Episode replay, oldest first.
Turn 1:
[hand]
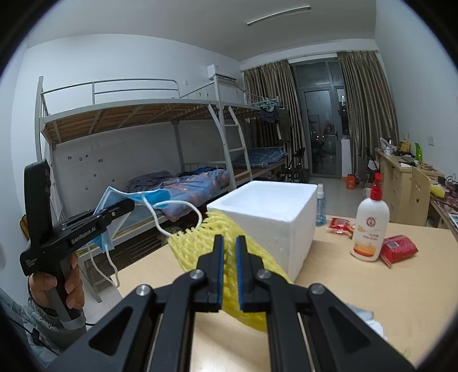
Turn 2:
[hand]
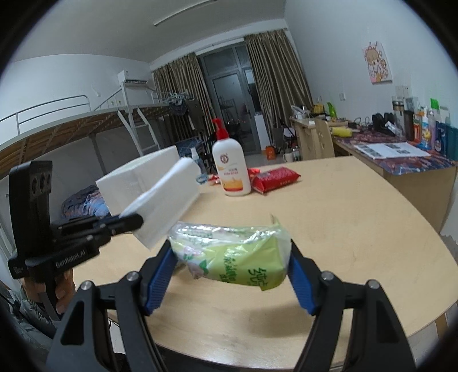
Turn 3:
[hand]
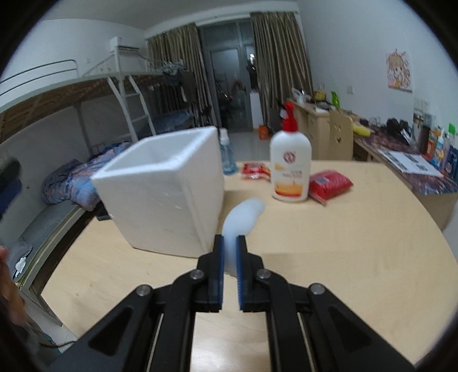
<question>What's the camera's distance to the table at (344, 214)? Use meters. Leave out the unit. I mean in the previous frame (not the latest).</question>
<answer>0.27</answer>
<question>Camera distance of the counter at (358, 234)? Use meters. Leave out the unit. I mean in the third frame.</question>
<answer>0.25</answer>
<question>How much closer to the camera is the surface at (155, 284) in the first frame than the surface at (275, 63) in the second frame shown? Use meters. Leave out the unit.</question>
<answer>2.40</answer>
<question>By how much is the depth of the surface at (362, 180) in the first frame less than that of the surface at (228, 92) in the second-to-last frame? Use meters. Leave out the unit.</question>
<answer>0.95</answer>
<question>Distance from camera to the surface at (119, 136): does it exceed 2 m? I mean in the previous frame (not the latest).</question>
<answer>yep</answer>
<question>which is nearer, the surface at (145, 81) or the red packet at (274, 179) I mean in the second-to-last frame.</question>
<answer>red packet at (274, 179)</answer>
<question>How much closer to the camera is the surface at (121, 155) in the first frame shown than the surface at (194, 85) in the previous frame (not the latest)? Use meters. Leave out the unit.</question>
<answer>1.35</answer>
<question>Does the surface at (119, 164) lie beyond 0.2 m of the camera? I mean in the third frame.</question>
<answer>yep</answer>
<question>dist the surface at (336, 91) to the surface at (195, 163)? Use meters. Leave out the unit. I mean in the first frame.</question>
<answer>3.17</answer>
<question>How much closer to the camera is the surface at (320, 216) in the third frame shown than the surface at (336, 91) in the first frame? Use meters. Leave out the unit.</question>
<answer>2.36</answer>
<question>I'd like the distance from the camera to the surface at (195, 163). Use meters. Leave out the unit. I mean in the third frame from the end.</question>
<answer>2.51</answer>
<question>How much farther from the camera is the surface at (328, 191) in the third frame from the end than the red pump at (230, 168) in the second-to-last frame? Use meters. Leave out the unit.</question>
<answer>2.29</answer>
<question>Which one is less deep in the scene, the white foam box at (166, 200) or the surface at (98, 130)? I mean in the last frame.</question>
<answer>white foam box at (166, 200)</answer>
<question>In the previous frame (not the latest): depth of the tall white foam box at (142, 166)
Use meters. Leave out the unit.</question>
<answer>0.33</answer>
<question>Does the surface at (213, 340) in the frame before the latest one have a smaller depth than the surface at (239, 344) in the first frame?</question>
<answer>yep</answer>
